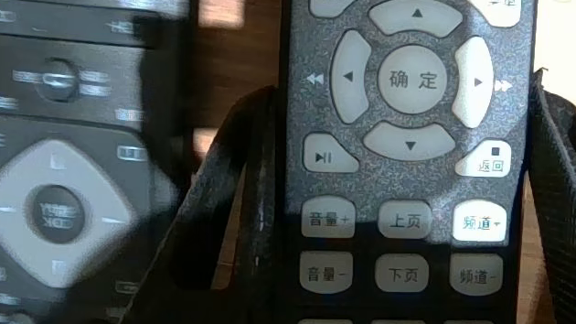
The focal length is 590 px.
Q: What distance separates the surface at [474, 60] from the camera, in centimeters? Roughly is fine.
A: 9
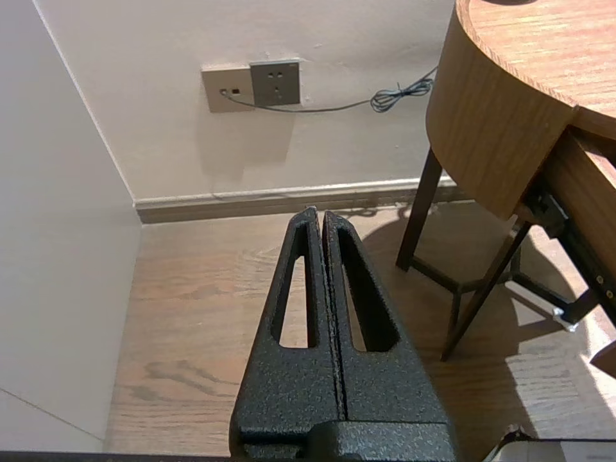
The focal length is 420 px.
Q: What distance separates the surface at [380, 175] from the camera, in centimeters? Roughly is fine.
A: 97
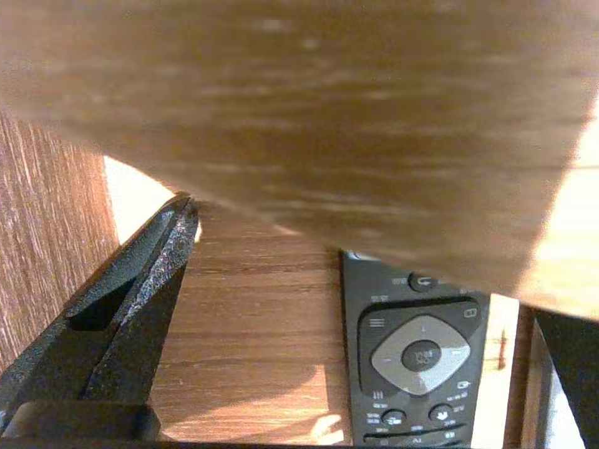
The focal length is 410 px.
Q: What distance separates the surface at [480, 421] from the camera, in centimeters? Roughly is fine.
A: 16
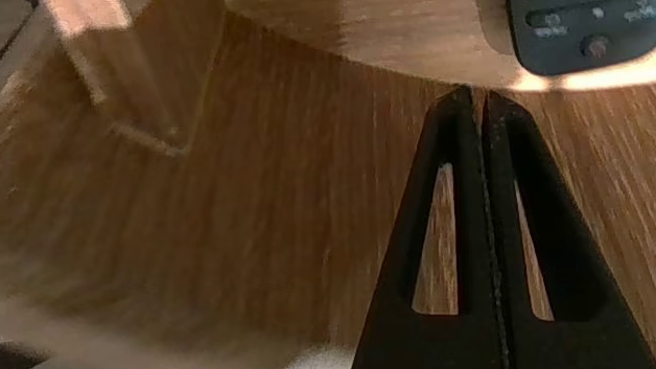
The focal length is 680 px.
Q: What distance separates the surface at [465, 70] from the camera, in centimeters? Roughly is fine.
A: 20
